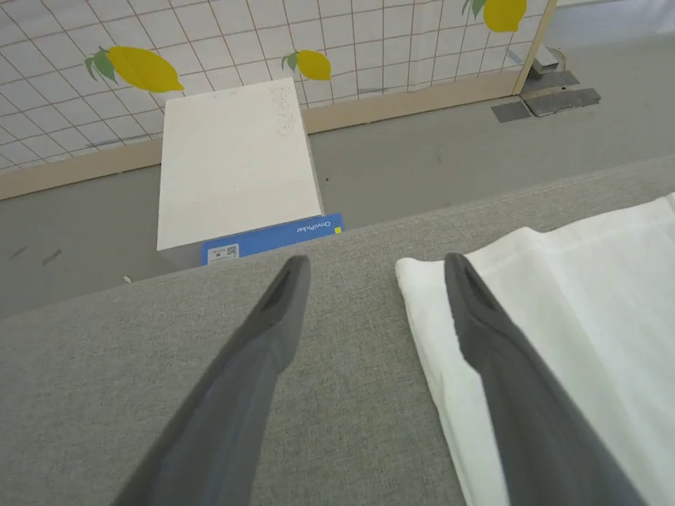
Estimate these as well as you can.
Out of point (x=361, y=244) and point (x=155, y=143), which one is the farther away? Point (x=155, y=143)
From where this photo was taken, how far away is point (x=625, y=328)? Roughly is fine. About 168 millimeters
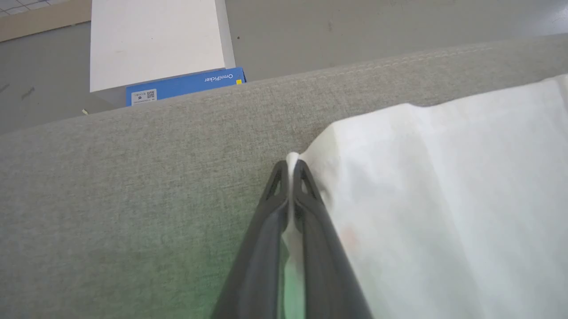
Out of point (x=136, y=308) and point (x=72, y=44), which one is the farther away? Point (x=72, y=44)
From where this photo was taken, how far away is point (x=49, y=98)? Roughly is fine. About 514 millimeters
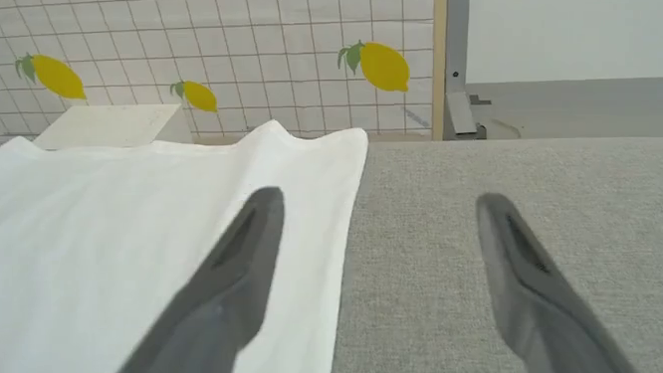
Out of point (x=121, y=248) and point (x=10, y=19), which one is the farther away? Point (x=10, y=19)
From where this photo was taken, how far away is point (x=21, y=164)? Roughly is fine. About 371 millimeters
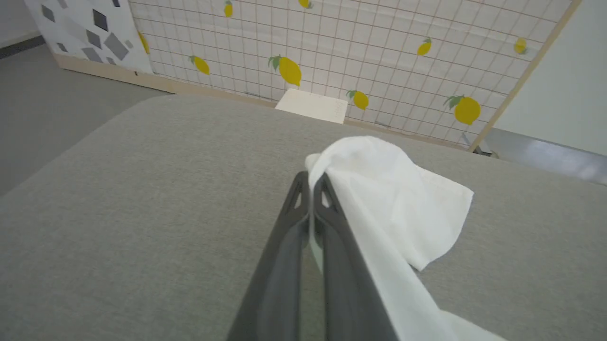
Out of point (x=483, y=310) and point (x=111, y=196), which one is the farther away? Point (x=111, y=196)
From where this photo was taken, how far away is point (x=554, y=155)? Roughly is fine. About 942 millimeters
